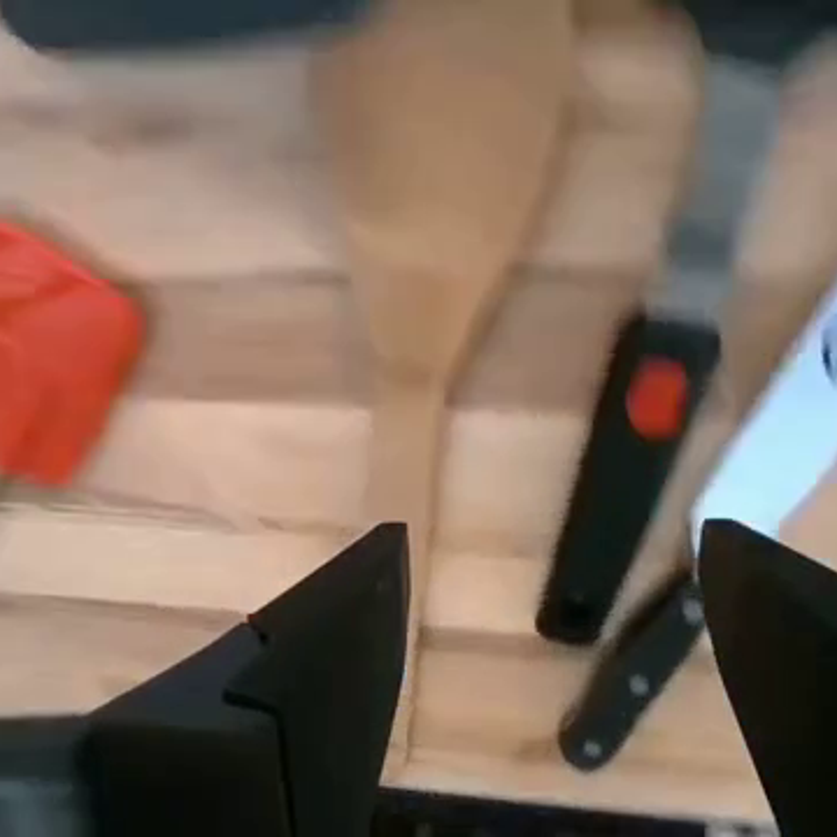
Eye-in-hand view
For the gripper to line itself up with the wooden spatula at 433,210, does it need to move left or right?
Left
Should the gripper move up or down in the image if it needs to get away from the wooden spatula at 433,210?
Down
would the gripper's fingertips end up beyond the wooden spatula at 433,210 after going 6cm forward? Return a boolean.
False
